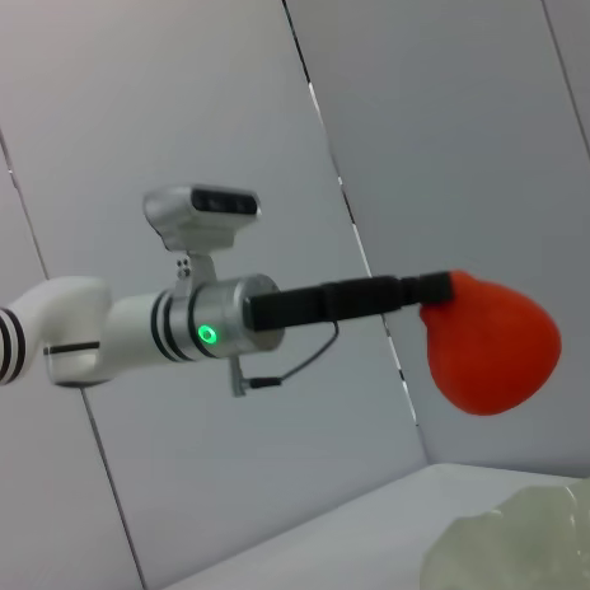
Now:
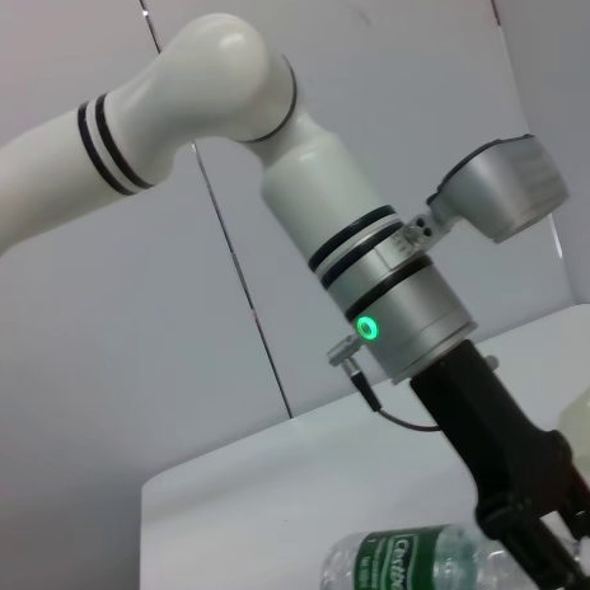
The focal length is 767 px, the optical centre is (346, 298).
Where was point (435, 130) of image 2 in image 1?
hidden
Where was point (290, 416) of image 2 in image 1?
out of view
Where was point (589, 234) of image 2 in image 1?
[437, 396]
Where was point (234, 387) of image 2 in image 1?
[84, 563]
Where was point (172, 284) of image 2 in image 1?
[22, 451]
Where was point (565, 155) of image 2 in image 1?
[411, 324]
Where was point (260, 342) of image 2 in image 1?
[114, 512]
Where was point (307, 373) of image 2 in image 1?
[164, 545]
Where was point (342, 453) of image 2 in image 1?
out of view
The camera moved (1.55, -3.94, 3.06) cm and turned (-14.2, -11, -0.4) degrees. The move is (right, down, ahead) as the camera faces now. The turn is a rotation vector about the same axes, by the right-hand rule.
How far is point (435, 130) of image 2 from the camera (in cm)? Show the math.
Match in image 1: hidden, so can't triangulate
Estimated depth ≈ 94.8 cm
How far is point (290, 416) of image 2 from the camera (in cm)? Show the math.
Match in image 1: out of view, so can't triangulate
Estimated depth ≈ 95.1 cm
